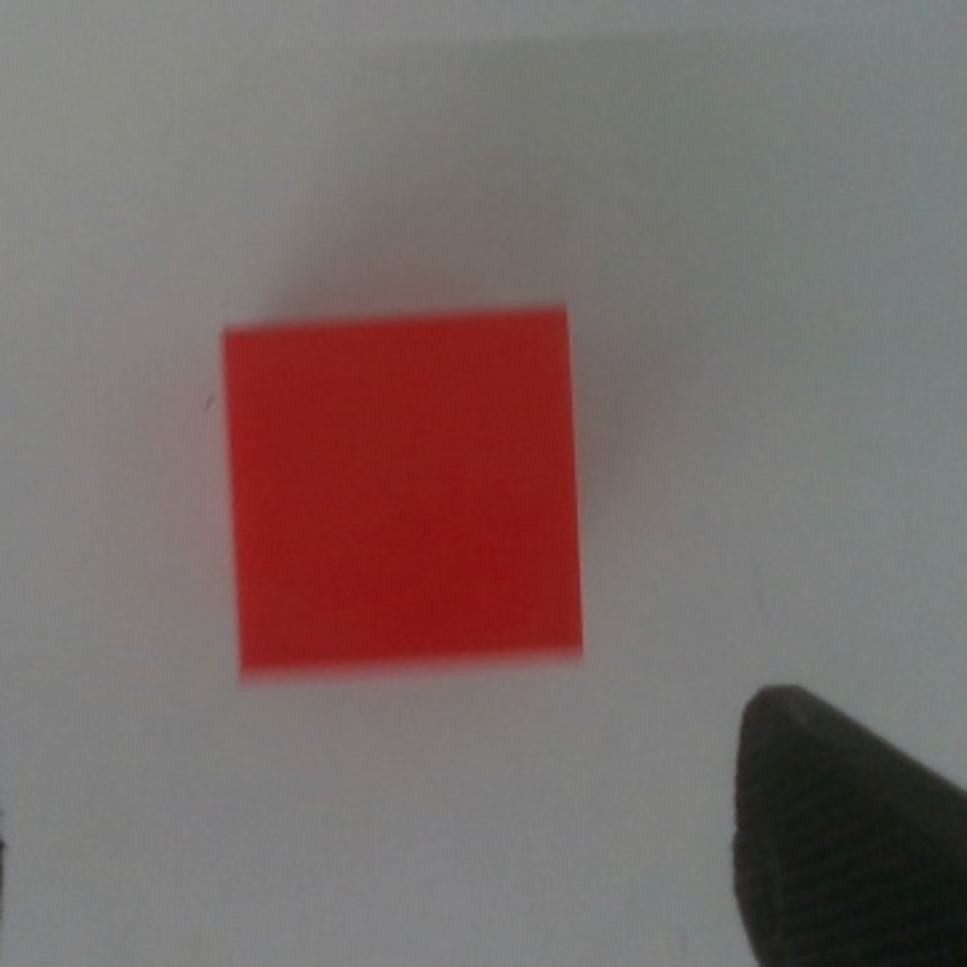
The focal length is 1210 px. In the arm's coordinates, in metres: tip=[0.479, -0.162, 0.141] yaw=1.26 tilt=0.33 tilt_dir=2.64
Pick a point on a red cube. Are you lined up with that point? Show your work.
Red cube: at (404, 490)
Where the gripper would land: (346, 690)
Error right in the picture ≈ 0.009 m
Error up in the picture ≈ 0.028 m
Picture right, in the arm's axes = (cos(yaw), sin(yaw)) = (cos(1.26), sin(1.26)) = (0.306, 0.952)
Picture up, in the arm's axes = (-sin(yaw), cos(yaw)) = (-0.952, 0.306)
Move = error right × picture right + error up × picture up = 0.009 × (0.306, 0.952) + 0.028 × (-0.952, 0.306) = (-0.024, 0.017) m
Goal = tip + move = (0.479, -0.162) + (-0.024, 0.017) = (0.455, -0.145) m
Length of the move = √((-0.024)² + 0.017²) = 0.029 m
Lined up (within 0.02 m)? 0.029 ≥ 0.02, so no
